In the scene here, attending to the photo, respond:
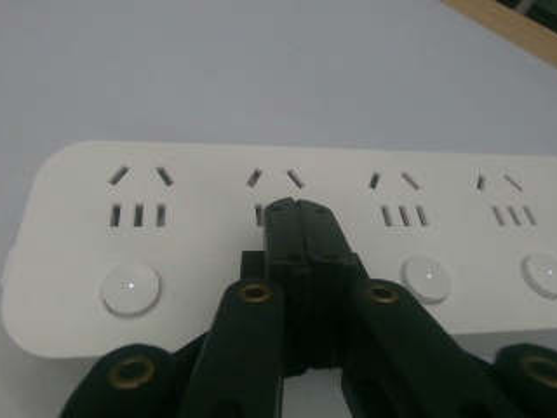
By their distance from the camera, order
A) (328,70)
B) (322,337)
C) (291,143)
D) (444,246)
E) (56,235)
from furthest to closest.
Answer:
(328,70) → (291,143) → (444,246) → (56,235) → (322,337)

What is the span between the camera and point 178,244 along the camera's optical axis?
0.346 ft

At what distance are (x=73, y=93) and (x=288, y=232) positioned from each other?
0.14 meters

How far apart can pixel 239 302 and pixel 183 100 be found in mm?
136

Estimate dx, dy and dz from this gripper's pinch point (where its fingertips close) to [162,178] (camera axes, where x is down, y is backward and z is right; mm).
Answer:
(-16, -4, -37)

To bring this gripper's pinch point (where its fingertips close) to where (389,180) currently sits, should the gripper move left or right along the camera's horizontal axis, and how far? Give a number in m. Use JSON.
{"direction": "right", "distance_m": 0.037}

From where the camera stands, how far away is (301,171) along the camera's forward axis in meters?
0.13

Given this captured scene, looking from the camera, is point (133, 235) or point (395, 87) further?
point (395, 87)

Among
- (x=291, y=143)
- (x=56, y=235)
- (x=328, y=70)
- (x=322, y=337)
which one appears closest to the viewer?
(x=322, y=337)

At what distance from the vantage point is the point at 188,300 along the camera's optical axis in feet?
0.32

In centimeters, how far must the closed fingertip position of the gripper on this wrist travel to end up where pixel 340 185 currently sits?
2.9

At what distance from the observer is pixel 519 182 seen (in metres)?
0.15

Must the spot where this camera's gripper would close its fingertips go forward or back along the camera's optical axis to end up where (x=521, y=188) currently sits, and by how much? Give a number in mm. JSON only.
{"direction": "forward", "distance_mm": 33}

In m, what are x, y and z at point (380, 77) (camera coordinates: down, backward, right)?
(-0.075, -0.220, 0.058)

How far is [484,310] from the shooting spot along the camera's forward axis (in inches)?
4.50

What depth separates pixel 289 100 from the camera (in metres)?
0.19

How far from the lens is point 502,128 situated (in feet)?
0.71

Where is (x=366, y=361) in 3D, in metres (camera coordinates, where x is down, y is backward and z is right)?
(0.026, -0.066, 0.015)

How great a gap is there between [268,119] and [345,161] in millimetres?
62

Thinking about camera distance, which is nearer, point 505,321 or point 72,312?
point 72,312

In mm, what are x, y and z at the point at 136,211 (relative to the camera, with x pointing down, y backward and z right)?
(1, -110, -42)

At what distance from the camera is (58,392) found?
106 millimetres

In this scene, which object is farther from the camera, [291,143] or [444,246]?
[291,143]

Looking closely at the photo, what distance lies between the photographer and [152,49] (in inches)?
7.64

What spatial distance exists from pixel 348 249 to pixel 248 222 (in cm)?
4.2
